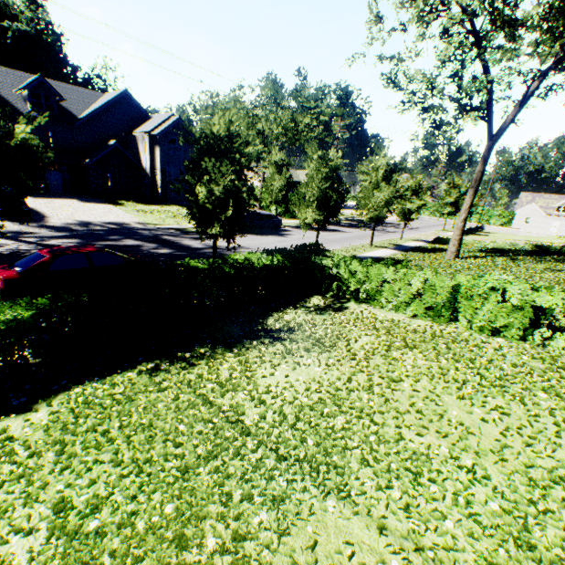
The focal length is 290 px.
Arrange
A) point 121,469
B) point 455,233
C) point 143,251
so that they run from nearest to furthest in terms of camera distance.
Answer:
point 121,469, point 143,251, point 455,233

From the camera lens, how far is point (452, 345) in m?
7.49

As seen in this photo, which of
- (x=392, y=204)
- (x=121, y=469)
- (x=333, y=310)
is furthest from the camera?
(x=392, y=204)

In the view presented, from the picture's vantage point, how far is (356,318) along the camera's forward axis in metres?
9.14

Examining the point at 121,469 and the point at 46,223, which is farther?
the point at 46,223

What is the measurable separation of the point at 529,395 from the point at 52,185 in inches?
1540

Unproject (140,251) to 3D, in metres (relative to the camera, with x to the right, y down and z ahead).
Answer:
(-7.84, -1.72, 16.19)

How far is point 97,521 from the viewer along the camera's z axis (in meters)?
3.19

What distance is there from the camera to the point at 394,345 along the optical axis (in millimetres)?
7431

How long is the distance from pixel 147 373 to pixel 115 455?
2.29m

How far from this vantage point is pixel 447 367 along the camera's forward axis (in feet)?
20.9

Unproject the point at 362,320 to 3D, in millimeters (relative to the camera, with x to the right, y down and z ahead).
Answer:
(2461, 1169, 8909)

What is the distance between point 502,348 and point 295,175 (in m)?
57.5

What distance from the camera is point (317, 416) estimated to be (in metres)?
4.78

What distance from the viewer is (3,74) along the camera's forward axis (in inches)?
1104

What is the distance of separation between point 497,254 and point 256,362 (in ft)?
75.5

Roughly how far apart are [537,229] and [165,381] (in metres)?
86.0

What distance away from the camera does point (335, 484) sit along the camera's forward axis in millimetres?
3636

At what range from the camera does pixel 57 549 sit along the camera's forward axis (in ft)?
9.82

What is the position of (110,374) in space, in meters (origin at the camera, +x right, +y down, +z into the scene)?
(-3.57, 1.92, 6.12)

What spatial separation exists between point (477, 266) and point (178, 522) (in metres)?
19.7

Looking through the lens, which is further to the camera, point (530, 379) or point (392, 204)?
point (392, 204)

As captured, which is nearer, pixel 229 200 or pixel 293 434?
pixel 293 434
